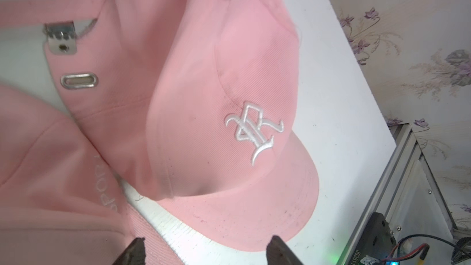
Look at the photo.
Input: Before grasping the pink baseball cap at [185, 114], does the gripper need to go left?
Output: Yes
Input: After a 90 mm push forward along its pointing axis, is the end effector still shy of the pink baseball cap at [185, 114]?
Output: No
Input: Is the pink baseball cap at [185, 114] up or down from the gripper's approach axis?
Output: Up
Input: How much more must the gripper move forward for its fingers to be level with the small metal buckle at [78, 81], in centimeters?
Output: 9.4 cm
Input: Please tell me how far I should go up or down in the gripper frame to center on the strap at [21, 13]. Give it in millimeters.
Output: Up 100 mm
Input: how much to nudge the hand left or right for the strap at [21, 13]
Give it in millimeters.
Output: Left 137 mm
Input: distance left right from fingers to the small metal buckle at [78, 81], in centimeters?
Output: Left 10.3 cm
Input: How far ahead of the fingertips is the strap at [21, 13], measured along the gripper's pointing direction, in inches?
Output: 4.0 in
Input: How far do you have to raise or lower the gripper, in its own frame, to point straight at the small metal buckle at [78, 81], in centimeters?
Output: Up 5.6 cm
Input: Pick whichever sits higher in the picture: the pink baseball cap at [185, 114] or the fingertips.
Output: The pink baseball cap at [185, 114]
